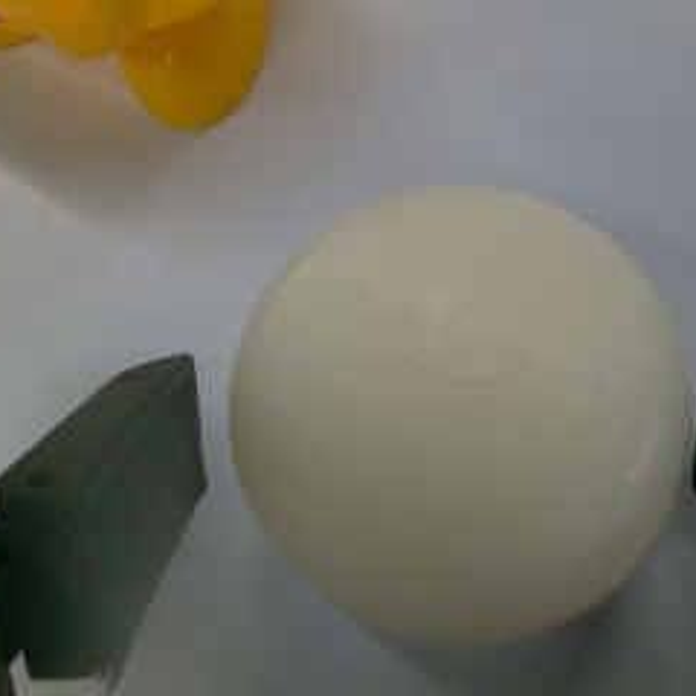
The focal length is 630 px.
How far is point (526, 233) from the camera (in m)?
0.09
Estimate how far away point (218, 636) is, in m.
0.12
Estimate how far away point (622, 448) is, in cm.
8.2
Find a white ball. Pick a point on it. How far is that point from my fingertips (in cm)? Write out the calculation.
Where the fingertips would meet: at (440, 384), depth ≈ 11.2 cm
White ball: at (462, 404), depth ≈ 8.5 cm
Forward = object depth - fingertip depth = 8.5 - 11.2 = -2.7 cm
Right of the fingertips ≈ 0.1 cm
Down from the fingertips ≈ 0.1 cm
Total distance = √(forward² + right² + down²) = √((-2.7)² + 0.1² + 0.1²) = 2.7 cm
